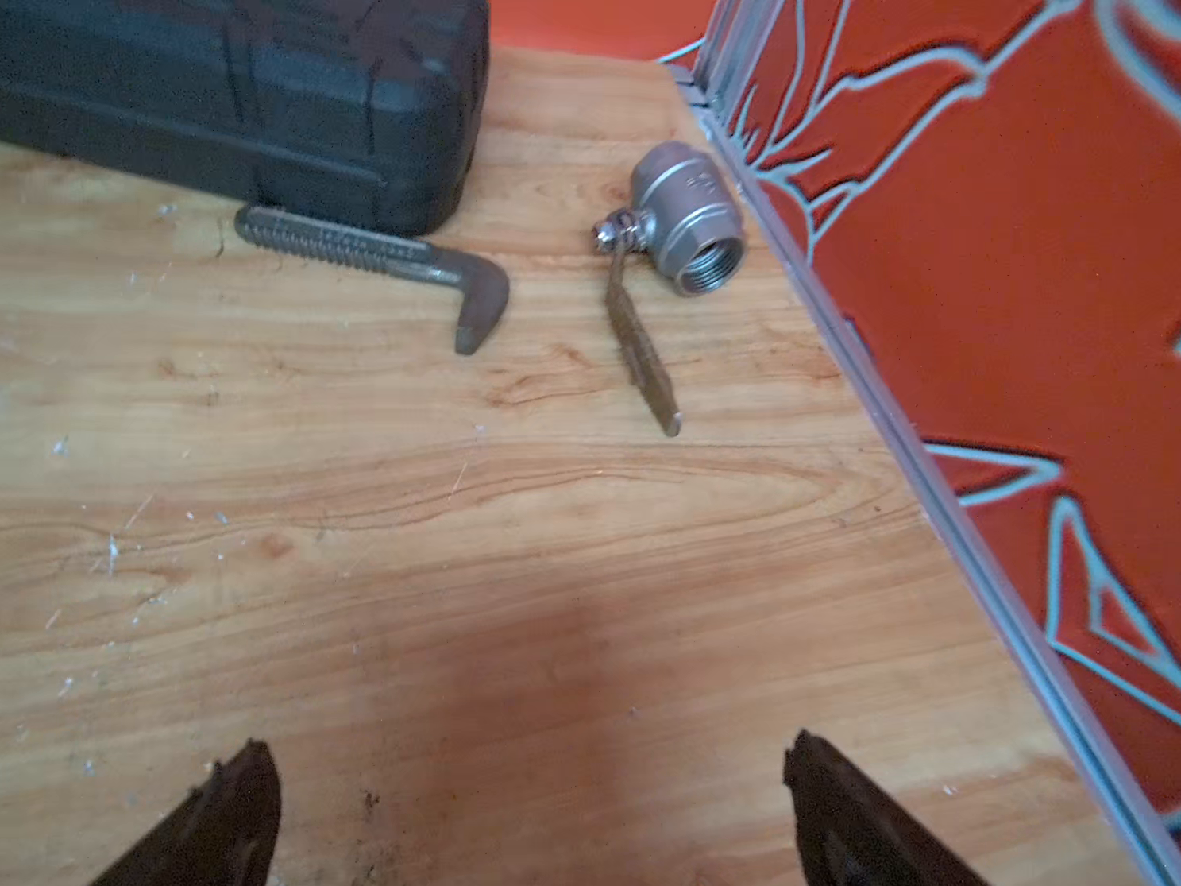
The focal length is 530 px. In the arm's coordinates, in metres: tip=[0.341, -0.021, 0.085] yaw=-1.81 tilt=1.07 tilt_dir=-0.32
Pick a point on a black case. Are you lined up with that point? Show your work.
Black case: pixel (311, 107)
Spot straight below the gripper: (493, 798)
Error right in the picture ≈ -0.083 m
Error up in the picture ≈ 0.209 m
Picture right, in the arm's axes = (cos(yaw), sin(yaw)) = (cos(-1.81), sin(-1.81)) = (-0.237, -0.972)
Picture up, in the arm's axes = (-sin(yaw), cos(yaw)) = (0.972, -0.237)
Move = error right · picture right + error up · picture up = -0.083 · (-0.237, -0.972) + 0.209 · (0.972, -0.237) = (0.223, 0.031) m
Target = tip + move = (0.341, -0.021) + (0.223, 0.031) = (0.564, 0.010) m
Distance to move = √(0.223² + 0.031²) = 0.225 m
Lined up (within 0.02 m)? 0.225 ≥ 0.02, so no
